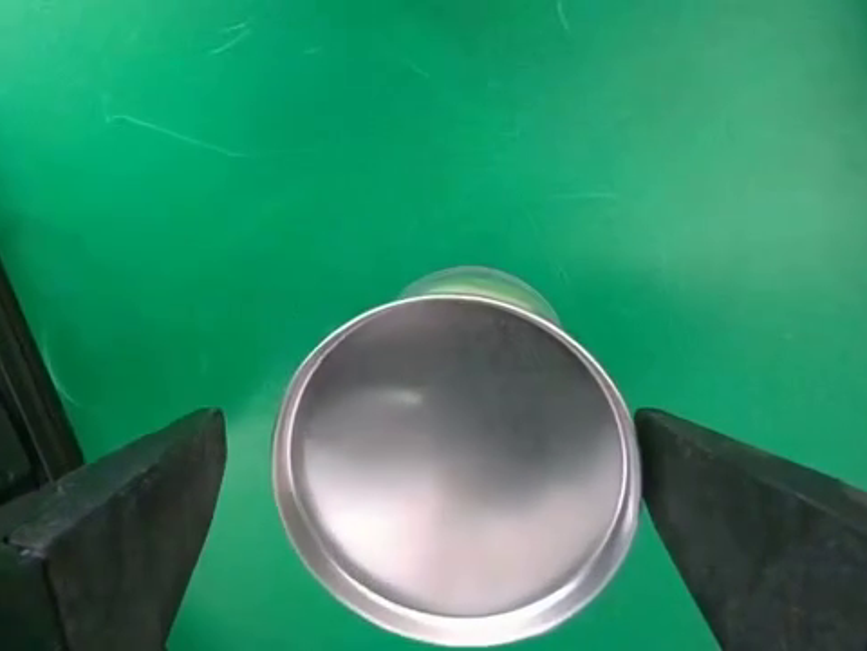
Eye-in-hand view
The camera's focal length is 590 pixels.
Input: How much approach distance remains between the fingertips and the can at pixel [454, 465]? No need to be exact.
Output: 1cm
